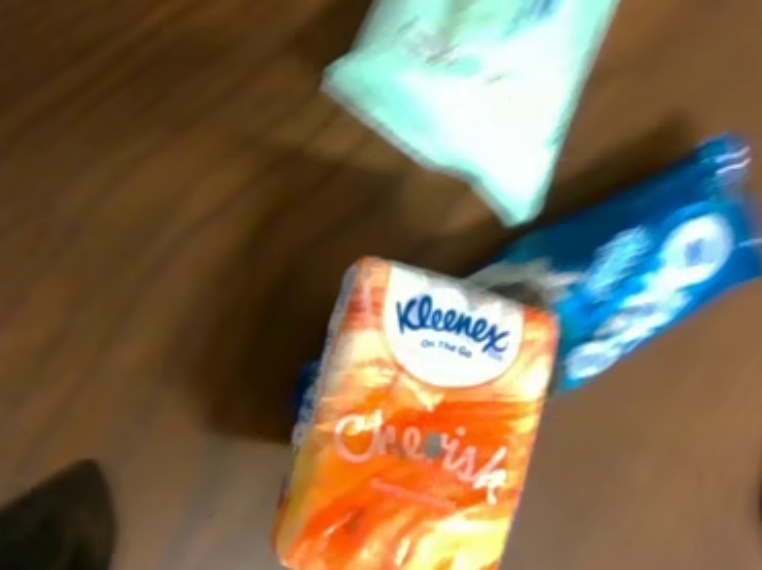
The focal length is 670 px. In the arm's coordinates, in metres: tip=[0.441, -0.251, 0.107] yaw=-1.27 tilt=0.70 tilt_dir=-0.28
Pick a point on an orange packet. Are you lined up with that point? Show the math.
Orange packet: at (419, 410)
Where the gripper would land, going straight down: (318, 456)
Offset right in the image ≈ 0.021 m
Offset up in the image ≈ 0.010 m
Image right, in the arm's axes = (cos(yaw), sin(yaw)) = (cos(-1.27), sin(-1.27)) = (0.296, -0.955)
Image up, in the arm's axes = (-sin(yaw), cos(yaw)) = (0.955, 0.296)
Move = offset right · image right + offset up · image up = 0.021 · (0.296, -0.955) + 0.010 · (0.955, 0.296) = (0.016, -0.017) m
Target = tip + move = (0.441, -0.251) + (0.016, -0.017) = (0.457, -0.268) m
Length of the move = √(0.016² + (-0.017)²) = 0.023 m
Lined up (within 0.02 m)? 0.023 ≥ 0.02, so no
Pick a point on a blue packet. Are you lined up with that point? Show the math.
Blue packet: at (629, 264)
Where the gripper would land, going straight down: (318, 456)
Offset right in the image ≈ 0.123 m
Offset up in the image ≈ 0.054 m
Image right, in the arm's axes = (cos(yaw), sin(yaw)) = (cos(-1.27), sin(-1.27)) = (0.296, -0.955)
Image up, in the arm's axes = (-sin(yaw), cos(yaw)) = (0.955, 0.296)
Move = offset right · image right + offset up · image up = 0.123 · (0.296, -0.955) + 0.054 · (0.955, 0.296) = (0.088, -0.101) m
Target = tip + move = (0.441, -0.251) + (0.088, -0.101) = (0.529, -0.352) m
Length of the move = √(0.088² + (-0.101)²) = 0.134 m
Lined up (within 0.02 m)? 0.134 ≥ 0.02, so no
